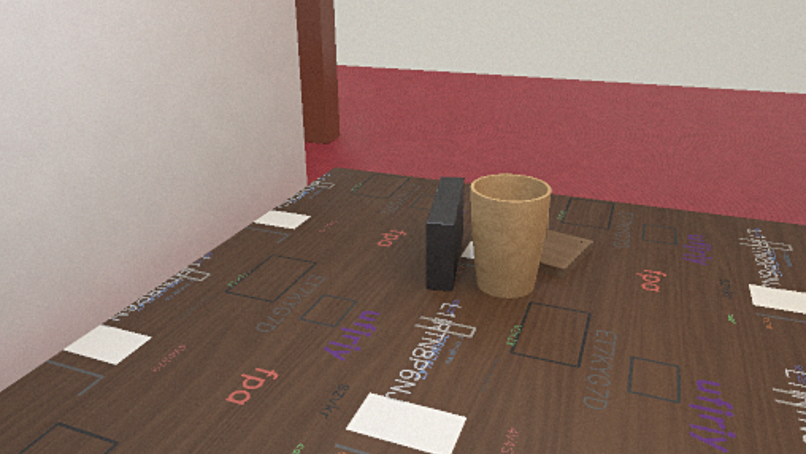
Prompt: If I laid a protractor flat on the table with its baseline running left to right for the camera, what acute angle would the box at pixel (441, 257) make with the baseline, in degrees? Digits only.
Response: 81

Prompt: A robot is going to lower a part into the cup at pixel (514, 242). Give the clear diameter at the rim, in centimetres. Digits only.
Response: 8.7

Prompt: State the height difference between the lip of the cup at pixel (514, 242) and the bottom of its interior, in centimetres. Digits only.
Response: 12.6

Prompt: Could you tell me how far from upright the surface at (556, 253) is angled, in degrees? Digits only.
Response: 90

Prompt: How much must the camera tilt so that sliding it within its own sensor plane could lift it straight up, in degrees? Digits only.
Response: 24

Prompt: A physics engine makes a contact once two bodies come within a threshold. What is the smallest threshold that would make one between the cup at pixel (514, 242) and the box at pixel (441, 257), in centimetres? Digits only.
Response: 1.8

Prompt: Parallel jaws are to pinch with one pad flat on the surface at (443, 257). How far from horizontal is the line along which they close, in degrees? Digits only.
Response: 0

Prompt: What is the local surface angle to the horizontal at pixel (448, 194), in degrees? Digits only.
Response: 0

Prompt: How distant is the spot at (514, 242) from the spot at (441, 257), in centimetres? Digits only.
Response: 9.3

